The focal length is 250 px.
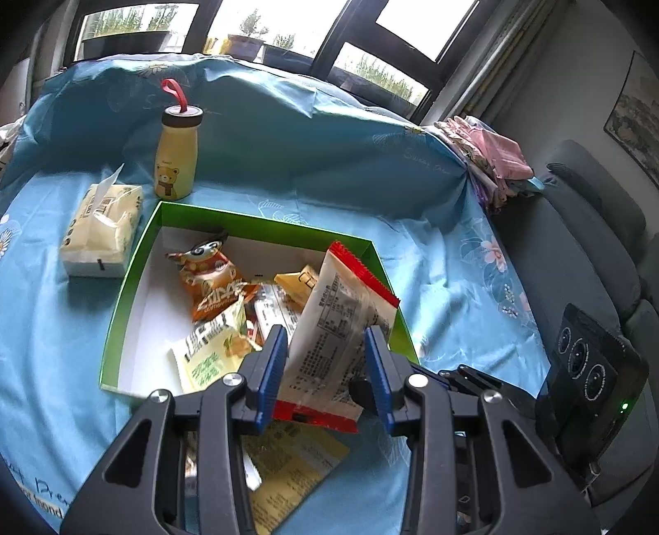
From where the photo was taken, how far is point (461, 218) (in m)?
0.660

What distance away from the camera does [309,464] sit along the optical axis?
0.584 feet

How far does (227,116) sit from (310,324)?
0.434m

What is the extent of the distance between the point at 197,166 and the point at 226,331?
332 mm

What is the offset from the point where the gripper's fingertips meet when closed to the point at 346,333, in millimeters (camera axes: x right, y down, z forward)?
(8, -2, -2)

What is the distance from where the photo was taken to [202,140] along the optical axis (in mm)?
367

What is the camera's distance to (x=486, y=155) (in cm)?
60.9

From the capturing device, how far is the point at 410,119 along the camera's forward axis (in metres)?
1.264

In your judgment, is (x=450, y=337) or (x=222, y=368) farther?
(x=450, y=337)

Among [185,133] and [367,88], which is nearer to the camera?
[185,133]

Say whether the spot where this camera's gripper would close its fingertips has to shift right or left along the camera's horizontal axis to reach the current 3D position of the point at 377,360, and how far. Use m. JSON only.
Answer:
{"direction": "right", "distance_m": 0.018}

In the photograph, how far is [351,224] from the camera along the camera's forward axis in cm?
46.6

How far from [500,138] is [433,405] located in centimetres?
89.8

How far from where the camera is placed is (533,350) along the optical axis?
499mm

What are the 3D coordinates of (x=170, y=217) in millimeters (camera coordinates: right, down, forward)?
(-180, -59, 239)

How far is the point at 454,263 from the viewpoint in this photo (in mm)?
570

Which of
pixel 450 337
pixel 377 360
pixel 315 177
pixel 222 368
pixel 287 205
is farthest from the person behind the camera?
pixel 315 177

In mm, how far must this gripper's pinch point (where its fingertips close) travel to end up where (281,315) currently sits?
128

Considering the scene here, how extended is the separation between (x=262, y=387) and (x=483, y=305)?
58.7 centimetres

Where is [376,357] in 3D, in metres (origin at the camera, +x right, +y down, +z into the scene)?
(0.018, 0.035, 0.094)

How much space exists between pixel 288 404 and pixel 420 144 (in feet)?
2.125

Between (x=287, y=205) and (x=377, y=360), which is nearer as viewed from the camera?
(x=377, y=360)

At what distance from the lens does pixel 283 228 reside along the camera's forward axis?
28.9 centimetres

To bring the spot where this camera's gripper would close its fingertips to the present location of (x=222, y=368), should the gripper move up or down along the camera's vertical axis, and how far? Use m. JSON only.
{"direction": "down", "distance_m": 0.049}

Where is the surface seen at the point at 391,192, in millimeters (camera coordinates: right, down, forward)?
(139, -178, 555)

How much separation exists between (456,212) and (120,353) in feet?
2.541

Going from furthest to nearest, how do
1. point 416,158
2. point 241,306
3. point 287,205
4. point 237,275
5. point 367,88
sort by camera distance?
point 367,88 > point 416,158 > point 287,205 > point 237,275 > point 241,306
